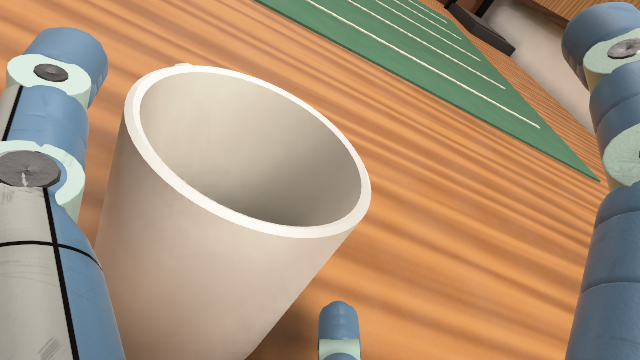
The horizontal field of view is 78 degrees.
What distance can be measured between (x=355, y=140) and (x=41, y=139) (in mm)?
333

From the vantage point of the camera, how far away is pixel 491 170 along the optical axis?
521mm

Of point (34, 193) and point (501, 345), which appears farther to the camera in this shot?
point (501, 345)

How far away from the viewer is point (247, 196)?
0.198m

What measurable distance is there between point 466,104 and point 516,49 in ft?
4.091

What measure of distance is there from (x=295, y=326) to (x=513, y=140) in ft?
2.026

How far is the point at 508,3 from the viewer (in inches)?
75.34

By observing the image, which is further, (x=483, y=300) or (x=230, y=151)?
(x=483, y=300)

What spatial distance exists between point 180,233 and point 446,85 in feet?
2.333

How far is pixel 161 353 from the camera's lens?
0.140 m

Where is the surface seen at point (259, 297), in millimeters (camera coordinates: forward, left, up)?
(125, 19, -37)

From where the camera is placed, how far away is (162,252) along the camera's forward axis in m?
0.112

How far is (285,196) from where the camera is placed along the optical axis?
7.39 inches

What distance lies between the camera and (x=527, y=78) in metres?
1.464

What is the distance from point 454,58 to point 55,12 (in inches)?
35.16

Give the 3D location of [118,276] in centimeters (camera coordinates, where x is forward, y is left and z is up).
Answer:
(12.8, 6.5, -3.1)

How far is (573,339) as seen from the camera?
5.6 cm

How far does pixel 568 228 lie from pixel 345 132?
321 millimetres

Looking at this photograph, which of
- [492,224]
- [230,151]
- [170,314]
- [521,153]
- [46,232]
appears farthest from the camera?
[521,153]

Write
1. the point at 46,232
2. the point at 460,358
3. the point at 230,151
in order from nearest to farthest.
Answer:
the point at 46,232
the point at 230,151
the point at 460,358

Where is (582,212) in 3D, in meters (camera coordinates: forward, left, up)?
(0.574, -0.378, -0.047)

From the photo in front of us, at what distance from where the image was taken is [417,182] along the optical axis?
1.282ft

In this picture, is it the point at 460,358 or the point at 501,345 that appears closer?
the point at 460,358
